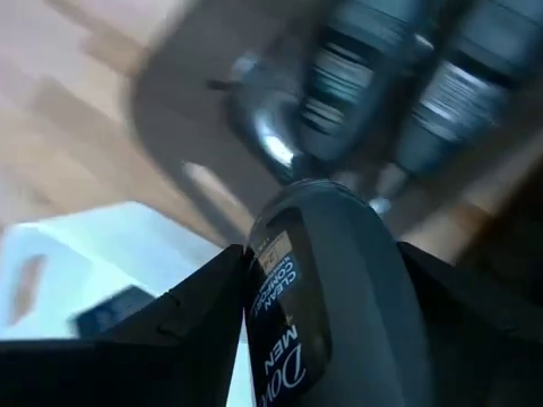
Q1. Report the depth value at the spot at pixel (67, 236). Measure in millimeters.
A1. Looks like 198 mm.

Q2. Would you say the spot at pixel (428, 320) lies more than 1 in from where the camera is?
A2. yes

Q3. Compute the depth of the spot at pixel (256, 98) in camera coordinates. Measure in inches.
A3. Roughly 9.1 in.

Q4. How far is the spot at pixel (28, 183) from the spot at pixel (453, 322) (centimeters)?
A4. It comes to 32.8 cm.

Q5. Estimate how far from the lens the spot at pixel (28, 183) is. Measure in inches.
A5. Roughly 11.9 in.

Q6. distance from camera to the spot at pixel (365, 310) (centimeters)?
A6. It's about 6.9 cm away.

